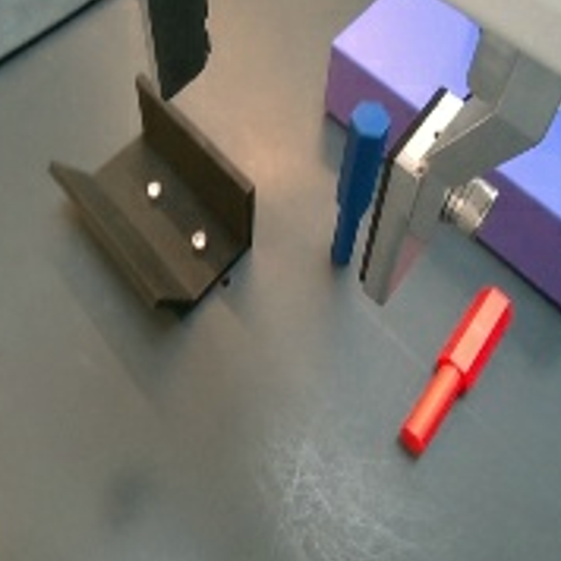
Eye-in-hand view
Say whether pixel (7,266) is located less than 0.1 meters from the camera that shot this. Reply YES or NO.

NO

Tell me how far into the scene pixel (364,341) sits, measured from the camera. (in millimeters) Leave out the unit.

332

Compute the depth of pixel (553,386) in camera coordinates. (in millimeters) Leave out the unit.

327

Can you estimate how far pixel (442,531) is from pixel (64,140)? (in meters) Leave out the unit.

0.347

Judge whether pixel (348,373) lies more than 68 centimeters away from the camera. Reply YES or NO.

NO

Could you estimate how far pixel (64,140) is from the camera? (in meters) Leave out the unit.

0.391

